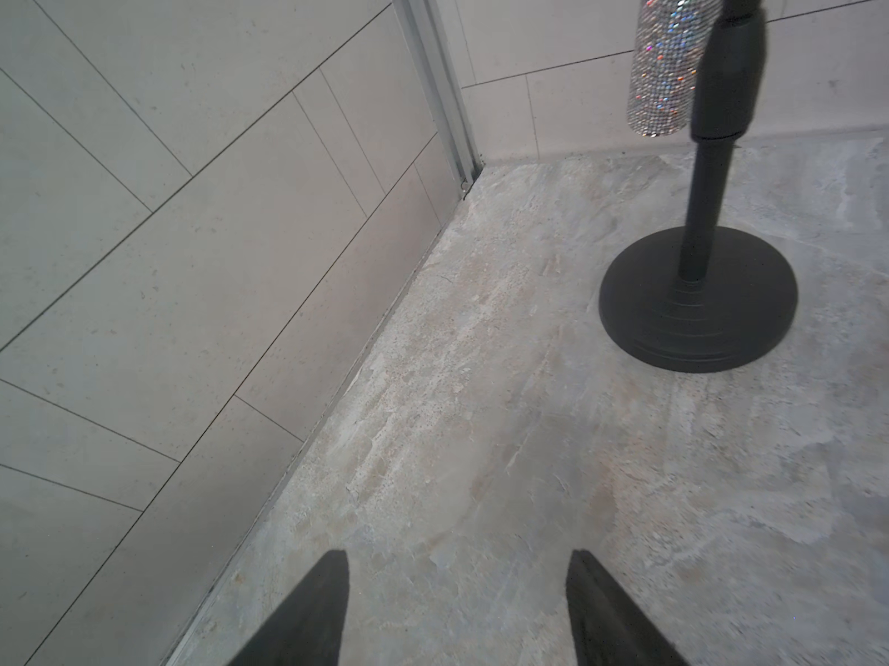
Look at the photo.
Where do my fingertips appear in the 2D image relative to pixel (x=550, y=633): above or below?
The fingertips appear above pixel (x=550, y=633) in the 2D image.
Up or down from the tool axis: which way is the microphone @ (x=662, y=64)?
Shift up.
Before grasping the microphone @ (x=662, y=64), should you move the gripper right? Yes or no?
Yes
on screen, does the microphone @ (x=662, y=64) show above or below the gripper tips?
The microphone @ (x=662, y=64) appears above the gripper tips in the image.
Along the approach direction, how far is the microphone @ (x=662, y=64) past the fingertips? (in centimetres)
About 17.3 centimetres, forward only.
